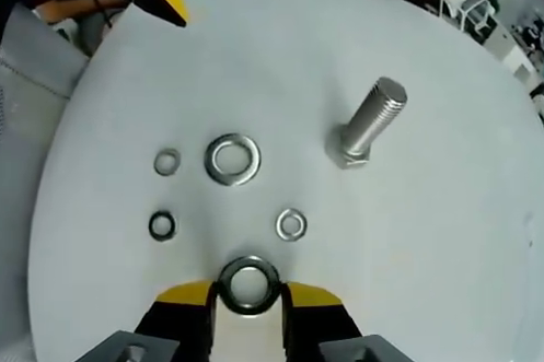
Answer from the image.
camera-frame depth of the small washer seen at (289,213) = 0.132 meters
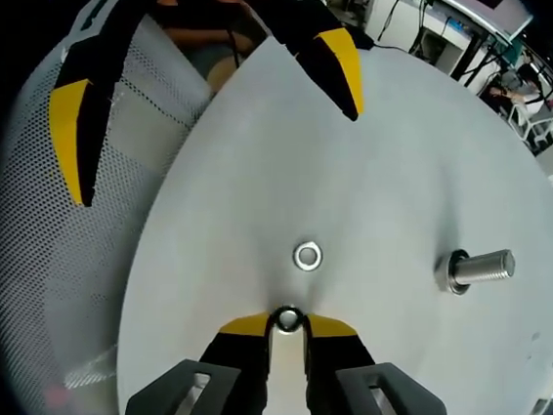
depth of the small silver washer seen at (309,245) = 0.133 meters
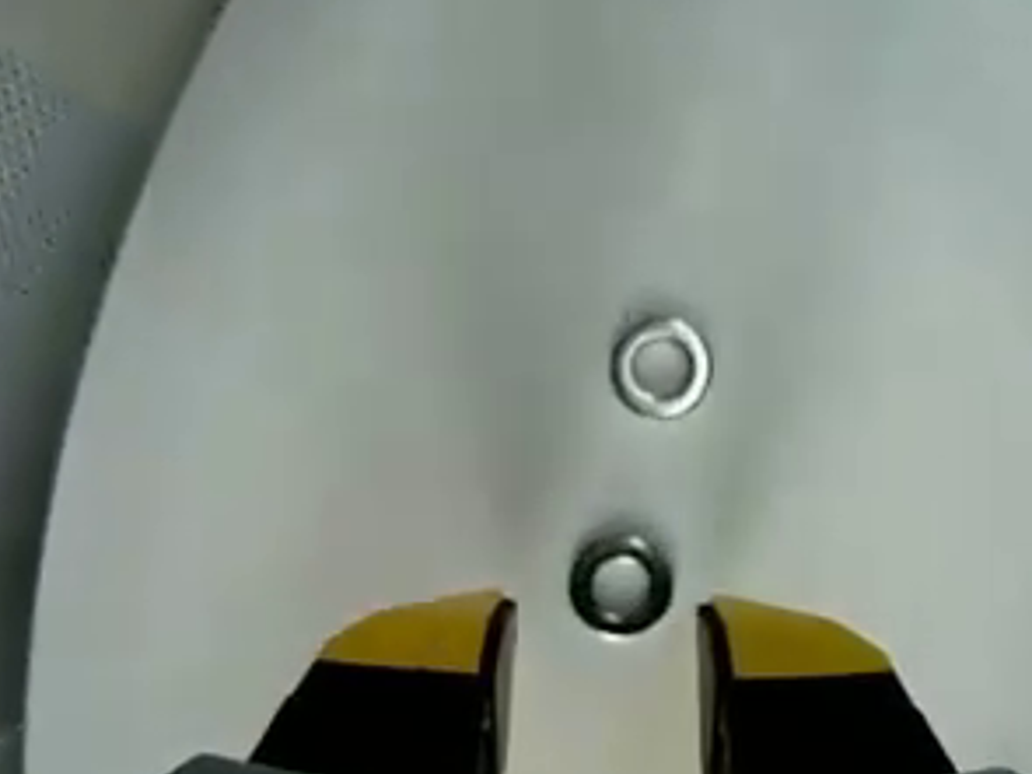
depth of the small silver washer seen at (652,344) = 0.140 meters
